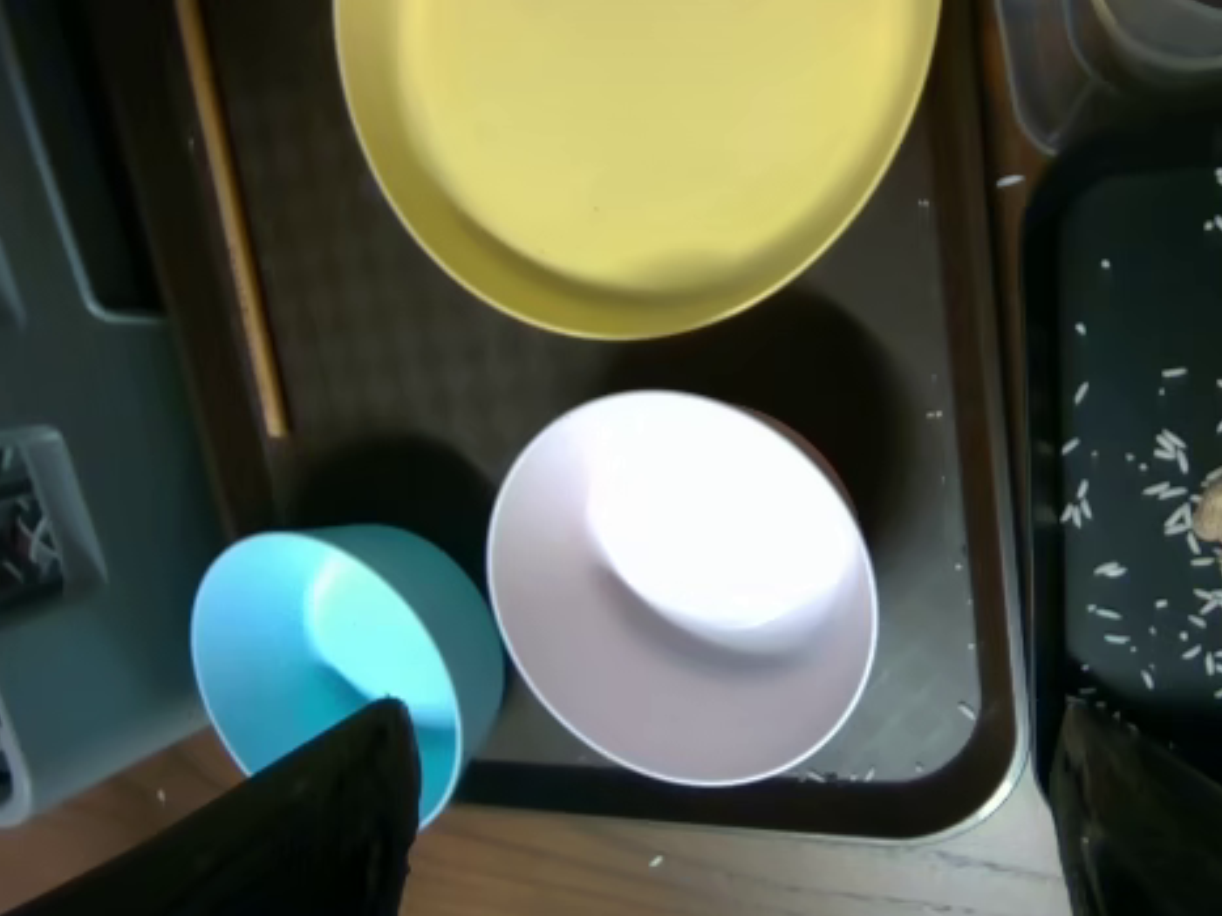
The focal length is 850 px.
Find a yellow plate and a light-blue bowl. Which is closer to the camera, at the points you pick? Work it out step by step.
Yellow plate: pixel (631, 145), depth ≈ 26.1 cm
Light-blue bowl: pixel (341, 613), depth ≈ 34.7 cm
Compare the depths: 26.1 < 34.7
Closer to the camera: yellow plate
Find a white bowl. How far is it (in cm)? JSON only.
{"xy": [684, 595], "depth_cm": 29.2}
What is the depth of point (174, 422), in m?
0.337
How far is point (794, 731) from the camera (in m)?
0.254
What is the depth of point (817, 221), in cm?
24.2
